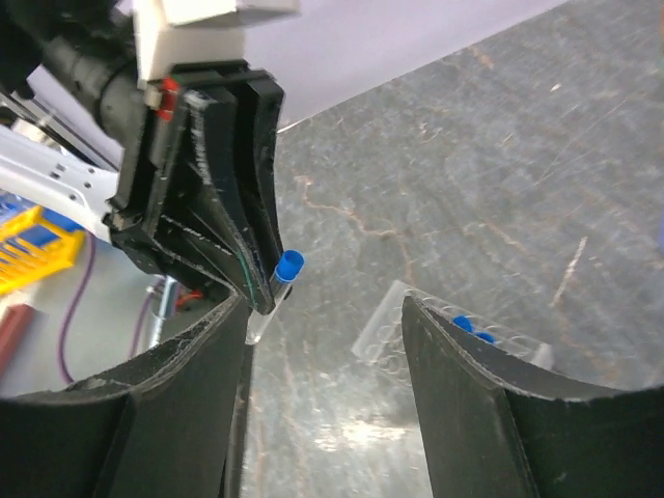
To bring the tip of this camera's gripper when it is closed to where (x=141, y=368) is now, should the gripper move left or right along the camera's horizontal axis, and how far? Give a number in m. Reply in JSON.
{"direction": "left", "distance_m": 0.037}

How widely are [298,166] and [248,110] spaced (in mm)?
379

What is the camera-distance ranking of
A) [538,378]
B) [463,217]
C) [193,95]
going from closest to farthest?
[538,378], [193,95], [463,217]

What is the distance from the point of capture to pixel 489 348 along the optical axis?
0.095 metres

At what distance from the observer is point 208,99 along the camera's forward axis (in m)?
0.174

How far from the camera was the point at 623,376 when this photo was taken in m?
0.277

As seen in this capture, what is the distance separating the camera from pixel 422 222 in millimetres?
427

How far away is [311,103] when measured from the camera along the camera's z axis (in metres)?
0.691

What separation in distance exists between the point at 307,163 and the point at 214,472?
50.4cm

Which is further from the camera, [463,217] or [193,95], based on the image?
[463,217]

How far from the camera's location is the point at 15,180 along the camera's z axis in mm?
383

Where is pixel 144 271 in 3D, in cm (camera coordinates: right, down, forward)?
(-20.7, 2.4, 45.0)

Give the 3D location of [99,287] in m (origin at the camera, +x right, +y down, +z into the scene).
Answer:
(-0.368, 0.061, 0.642)

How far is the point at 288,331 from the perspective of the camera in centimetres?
43.0

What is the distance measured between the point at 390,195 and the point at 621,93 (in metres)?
0.249

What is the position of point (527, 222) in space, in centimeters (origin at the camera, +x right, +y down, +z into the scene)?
(18.2, -2.5, 37.2)

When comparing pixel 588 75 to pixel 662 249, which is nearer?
pixel 662 249

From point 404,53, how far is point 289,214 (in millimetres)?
315

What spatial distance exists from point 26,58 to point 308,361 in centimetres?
31.6

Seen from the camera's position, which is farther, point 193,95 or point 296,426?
point 296,426

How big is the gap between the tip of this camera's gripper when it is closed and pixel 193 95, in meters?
0.106

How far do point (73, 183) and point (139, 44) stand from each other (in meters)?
0.288

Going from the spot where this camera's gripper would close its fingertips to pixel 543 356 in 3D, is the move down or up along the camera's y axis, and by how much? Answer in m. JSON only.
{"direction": "down", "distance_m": 0.060}

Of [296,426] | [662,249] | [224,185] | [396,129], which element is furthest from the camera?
[396,129]

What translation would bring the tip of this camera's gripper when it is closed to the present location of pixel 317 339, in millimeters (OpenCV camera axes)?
(-10, 69, 258)

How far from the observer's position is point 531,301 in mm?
332

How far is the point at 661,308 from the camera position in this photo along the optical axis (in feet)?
0.944
